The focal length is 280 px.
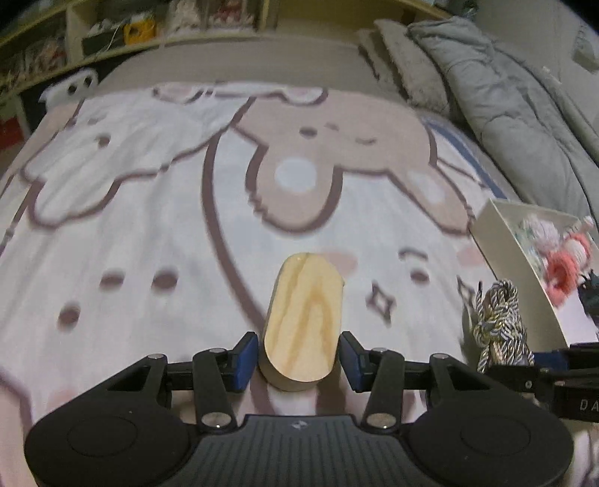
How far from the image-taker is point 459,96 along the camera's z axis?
19.87 inches

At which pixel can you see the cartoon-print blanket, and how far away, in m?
[150,225], 0.208 m

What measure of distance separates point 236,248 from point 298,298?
0.262 ft

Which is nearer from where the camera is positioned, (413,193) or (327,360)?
(327,360)

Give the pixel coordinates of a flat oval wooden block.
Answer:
[305,318]

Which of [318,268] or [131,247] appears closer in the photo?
[318,268]

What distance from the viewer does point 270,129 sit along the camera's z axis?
323 millimetres

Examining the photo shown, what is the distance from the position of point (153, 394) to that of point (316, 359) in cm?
8.8

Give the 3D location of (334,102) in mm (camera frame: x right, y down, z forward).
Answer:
(58, -287, 403)

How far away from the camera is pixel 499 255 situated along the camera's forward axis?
24.5 cm

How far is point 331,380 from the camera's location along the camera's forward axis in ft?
0.55

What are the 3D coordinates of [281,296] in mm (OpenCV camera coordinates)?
(-10, 13, 156)

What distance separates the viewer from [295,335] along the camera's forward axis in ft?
0.47

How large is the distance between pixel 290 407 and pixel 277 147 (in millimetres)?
270

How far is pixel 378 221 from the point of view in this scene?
261 millimetres

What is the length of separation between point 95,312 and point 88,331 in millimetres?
15

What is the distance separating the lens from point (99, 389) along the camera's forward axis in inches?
2.47

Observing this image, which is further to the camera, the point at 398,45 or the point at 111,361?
the point at 398,45

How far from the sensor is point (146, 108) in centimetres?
31.7
